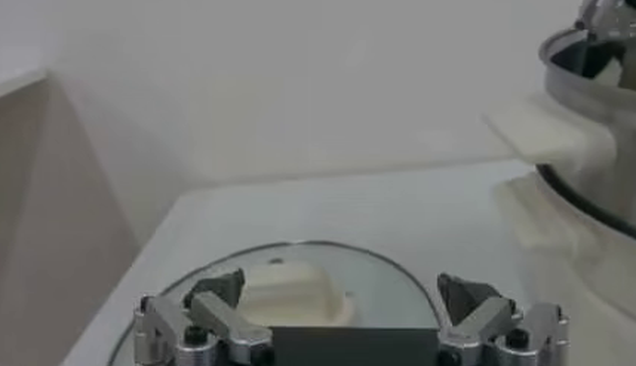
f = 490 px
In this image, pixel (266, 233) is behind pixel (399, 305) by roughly 14.1 centimetres.
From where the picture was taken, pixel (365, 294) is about 45.4 centimetres away.
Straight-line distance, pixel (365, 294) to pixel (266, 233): 16.6 centimetres.
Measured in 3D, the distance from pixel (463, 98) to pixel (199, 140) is 36.9 centimetres.
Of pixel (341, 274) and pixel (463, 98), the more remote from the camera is pixel (463, 98).
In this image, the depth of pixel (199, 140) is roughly 69.7 centimetres.
